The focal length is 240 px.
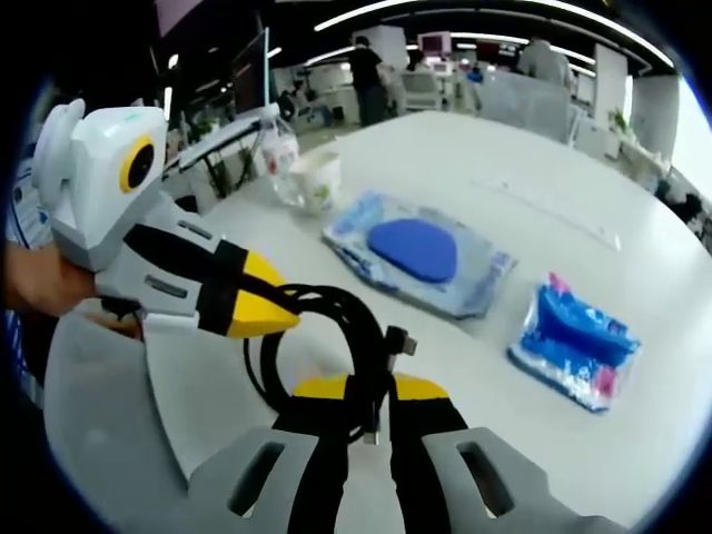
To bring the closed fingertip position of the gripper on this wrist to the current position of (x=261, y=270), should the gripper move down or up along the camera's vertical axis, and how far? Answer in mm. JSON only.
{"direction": "up", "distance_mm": 55}

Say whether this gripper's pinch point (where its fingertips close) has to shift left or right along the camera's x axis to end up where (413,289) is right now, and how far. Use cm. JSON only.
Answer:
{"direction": "right", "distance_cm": 3.2}

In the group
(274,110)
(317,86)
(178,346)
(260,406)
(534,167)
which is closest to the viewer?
(260,406)

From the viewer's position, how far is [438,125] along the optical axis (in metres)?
0.645

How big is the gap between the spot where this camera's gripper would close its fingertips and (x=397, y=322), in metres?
0.082

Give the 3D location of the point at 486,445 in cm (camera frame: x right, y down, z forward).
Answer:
(3.5, 5.1, 4.7)

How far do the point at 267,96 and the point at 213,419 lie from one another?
61.1cm

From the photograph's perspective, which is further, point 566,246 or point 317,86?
point 317,86

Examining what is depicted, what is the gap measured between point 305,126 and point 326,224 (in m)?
4.558

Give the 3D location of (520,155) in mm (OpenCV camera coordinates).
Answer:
(376, -283, 439)

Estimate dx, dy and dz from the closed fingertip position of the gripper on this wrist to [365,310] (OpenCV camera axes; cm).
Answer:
(-1.2, -3.2, 0.9)

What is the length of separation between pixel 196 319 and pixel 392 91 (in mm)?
3758

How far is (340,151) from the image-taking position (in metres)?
0.543

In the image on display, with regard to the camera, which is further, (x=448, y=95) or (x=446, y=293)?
(x=448, y=95)

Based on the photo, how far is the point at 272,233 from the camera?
33.5 cm

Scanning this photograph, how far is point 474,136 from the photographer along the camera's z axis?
0.544 m

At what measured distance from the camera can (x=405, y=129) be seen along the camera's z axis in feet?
2.057

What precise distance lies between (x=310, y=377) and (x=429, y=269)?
0.150 m

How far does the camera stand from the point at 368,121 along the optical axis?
3.042 metres

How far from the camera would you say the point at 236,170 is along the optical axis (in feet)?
5.401

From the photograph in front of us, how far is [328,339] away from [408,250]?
0.123 meters

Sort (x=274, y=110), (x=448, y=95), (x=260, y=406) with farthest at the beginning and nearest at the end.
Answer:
1. (x=448, y=95)
2. (x=274, y=110)
3. (x=260, y=406)

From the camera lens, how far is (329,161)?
0.925 feet

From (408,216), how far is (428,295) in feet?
0.398

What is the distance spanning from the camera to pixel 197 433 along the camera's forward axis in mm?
143

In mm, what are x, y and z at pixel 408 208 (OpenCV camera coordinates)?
(55, -81, 299)

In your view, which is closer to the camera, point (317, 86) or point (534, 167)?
point (534, 167)
